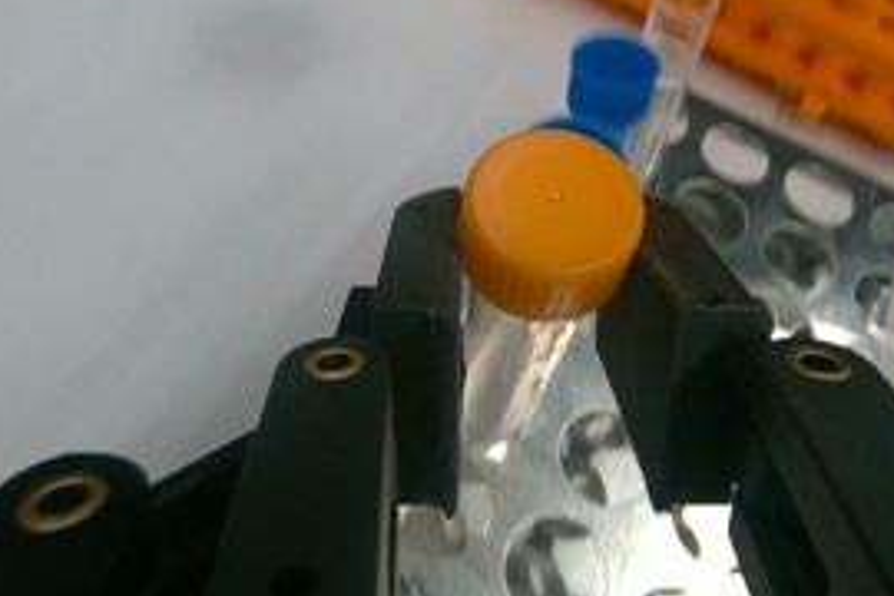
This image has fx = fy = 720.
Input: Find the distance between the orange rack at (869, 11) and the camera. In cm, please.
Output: It's about 28.8 cm away.
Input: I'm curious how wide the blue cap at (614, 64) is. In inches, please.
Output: Somewhere near 0.6 in.
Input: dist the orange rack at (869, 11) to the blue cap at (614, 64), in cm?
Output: roughly 21.3 cm
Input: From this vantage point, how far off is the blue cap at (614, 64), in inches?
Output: Close to 5.2 in.
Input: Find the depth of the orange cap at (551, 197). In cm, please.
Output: About 8.5 cm.
